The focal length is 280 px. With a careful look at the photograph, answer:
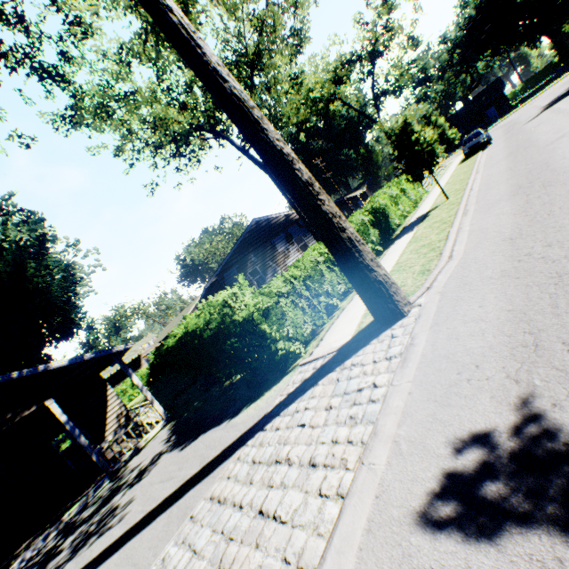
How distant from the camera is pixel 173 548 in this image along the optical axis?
445 centimetres

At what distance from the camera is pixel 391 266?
10.2 meters

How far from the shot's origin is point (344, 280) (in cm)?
1138

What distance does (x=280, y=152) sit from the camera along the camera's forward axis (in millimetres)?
6004

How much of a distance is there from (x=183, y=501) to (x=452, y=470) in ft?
16.9

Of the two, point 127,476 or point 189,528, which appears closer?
point 189,528

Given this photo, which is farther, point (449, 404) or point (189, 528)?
point (189, 528)

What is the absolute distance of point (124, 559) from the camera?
16.7 feet

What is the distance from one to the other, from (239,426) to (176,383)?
54.6ft

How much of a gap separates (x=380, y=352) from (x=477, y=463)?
288 cm

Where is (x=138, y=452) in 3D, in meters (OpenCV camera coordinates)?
(-5.69, 6.53, 11.08)

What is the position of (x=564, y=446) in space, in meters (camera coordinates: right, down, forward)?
(2.26, 1.31, 2.29)

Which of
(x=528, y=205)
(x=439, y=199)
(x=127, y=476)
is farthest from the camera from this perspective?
(x=439, y=199)

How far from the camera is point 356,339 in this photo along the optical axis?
6.63m

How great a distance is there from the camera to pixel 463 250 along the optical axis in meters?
7.42

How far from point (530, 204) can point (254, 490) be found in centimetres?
881

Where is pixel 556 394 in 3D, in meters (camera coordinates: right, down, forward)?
(2.57, 1.04, 2.68)

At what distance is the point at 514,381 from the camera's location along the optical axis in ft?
10.1

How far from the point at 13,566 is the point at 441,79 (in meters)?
91.6

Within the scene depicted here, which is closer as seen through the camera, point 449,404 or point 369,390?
point 449,404

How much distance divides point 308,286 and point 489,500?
7.65 m

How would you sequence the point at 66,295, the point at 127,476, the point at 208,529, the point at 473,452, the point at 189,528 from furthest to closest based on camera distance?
1. the point at 66,295
2. the point at 127,476
3. the point at 189,528
4. the point at 208,529
5. the point at 473,452

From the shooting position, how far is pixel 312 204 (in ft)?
20.2
